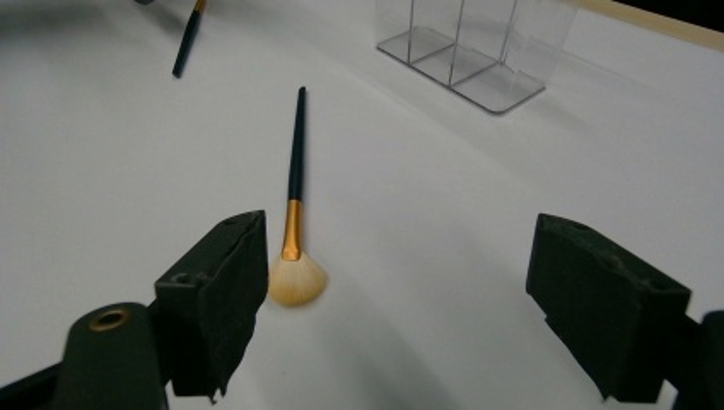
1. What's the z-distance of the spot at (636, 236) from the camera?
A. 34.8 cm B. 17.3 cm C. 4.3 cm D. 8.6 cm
B. 17.3 cm
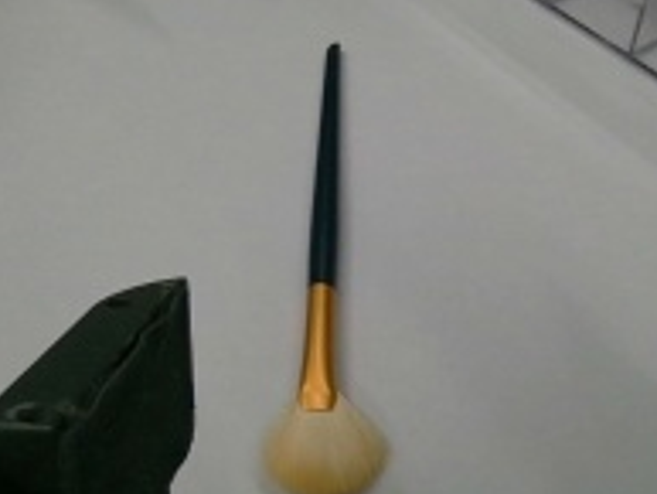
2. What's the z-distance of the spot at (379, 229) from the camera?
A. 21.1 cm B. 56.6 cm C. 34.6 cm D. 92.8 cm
A. 21.1 cm
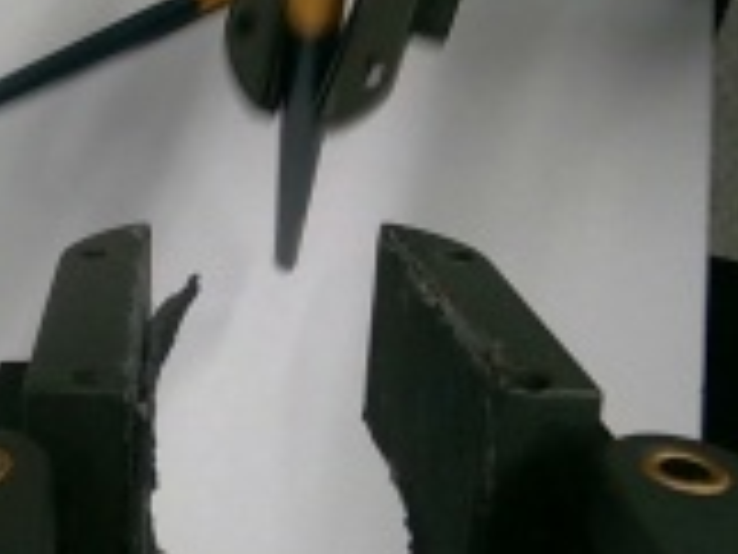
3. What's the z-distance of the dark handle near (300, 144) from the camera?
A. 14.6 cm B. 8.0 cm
A. 14.6 cm
